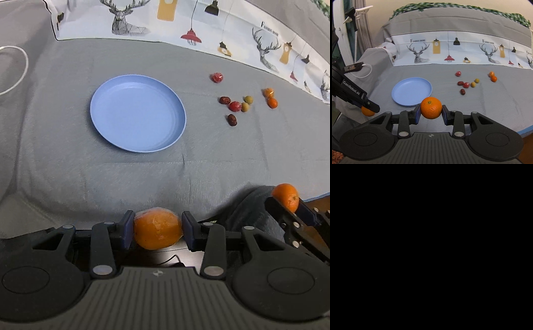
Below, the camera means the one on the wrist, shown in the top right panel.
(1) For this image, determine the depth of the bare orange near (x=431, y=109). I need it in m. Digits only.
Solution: 0.124
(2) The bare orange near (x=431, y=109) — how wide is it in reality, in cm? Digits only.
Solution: 3.1
